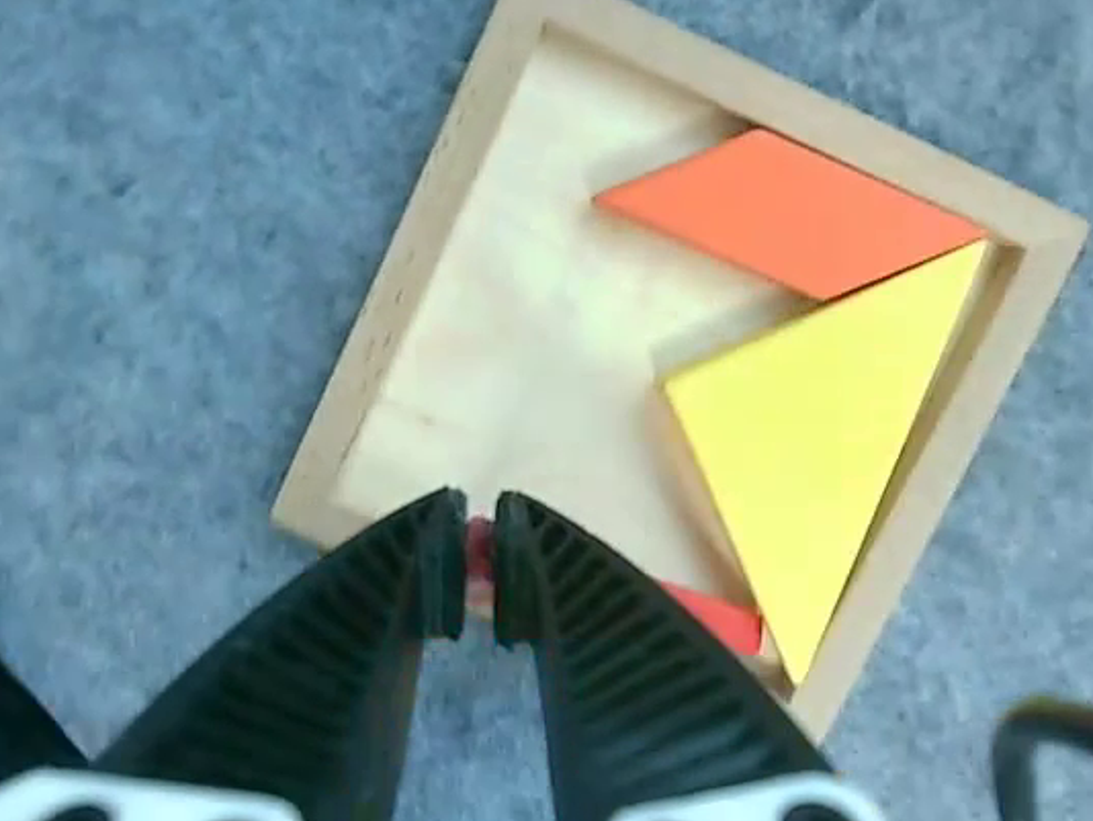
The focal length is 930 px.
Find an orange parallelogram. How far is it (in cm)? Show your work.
Location: (789, 211)
Edges: (764, 276), (818, 152)
Size in pixels = √((818 - 764)² + (276 - 152)²) = 135 px
Real size ≈ 2.7 cm
Depth = focal length × real size / size in pixels = 930 × 2.7 / 135 = 18.6 cm
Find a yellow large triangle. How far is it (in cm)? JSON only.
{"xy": [829, 418], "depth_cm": 19.1}
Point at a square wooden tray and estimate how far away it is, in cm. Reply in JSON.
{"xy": [406, 273], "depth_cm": 18.9}
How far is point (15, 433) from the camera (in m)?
0.190
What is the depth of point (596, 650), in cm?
9.7
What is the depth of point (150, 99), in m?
0.185
